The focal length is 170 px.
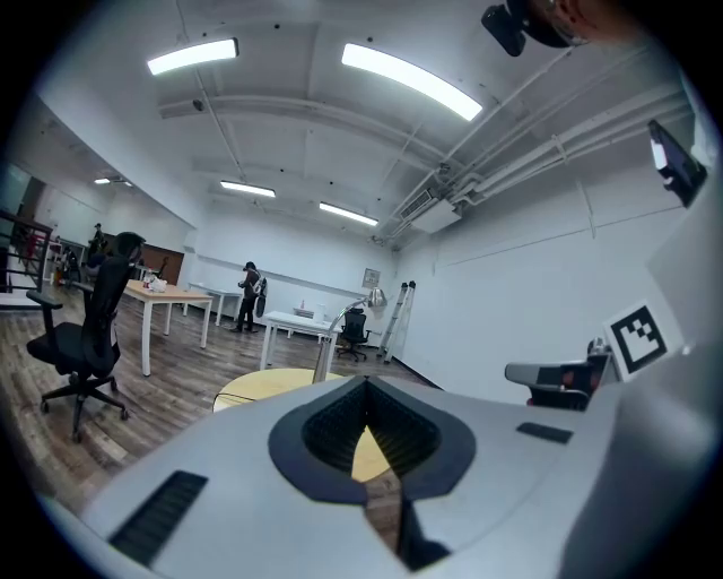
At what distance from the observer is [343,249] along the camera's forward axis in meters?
4.701

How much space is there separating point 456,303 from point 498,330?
2.801 ft

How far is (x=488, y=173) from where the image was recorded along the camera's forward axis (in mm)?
1832

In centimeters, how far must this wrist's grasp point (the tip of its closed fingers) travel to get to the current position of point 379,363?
368.4

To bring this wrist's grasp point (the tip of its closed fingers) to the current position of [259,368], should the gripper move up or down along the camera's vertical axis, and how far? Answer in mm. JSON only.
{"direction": "down", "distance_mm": 981}

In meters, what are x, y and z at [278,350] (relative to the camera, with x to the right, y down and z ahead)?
(-1.553, 1.095, 2.829)

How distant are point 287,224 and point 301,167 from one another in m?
1.804

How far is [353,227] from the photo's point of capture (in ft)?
14.908

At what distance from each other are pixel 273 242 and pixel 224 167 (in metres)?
2.231

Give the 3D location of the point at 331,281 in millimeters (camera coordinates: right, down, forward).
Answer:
(-875, -243, 4580)

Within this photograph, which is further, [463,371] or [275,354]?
[275,354]

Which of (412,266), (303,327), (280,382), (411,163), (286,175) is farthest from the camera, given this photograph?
(412,266)

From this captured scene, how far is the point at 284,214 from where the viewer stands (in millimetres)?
4310

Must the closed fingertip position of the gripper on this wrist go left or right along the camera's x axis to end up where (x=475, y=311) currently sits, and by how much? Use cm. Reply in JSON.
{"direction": "right", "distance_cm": 158.0}

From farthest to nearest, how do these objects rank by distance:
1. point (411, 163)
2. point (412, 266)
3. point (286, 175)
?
point (412, 266), point (286, 175), point (411, 163)

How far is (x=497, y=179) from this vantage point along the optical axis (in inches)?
57.65

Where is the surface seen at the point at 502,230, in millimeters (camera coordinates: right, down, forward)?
(1931, -837, 1931)

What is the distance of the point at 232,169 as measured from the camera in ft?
9.118

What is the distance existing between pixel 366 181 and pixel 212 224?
4395mm

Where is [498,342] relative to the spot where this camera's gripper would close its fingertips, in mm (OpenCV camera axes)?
(1644, 586, 1616)

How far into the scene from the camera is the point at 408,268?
4.345 m

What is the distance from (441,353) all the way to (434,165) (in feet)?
10.030

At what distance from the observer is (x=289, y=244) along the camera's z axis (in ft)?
14.210

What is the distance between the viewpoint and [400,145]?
209.1cm

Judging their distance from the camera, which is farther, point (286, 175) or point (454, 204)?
point (286, 175)

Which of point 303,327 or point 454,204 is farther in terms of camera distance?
point 454,204

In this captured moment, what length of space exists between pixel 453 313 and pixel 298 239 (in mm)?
4115
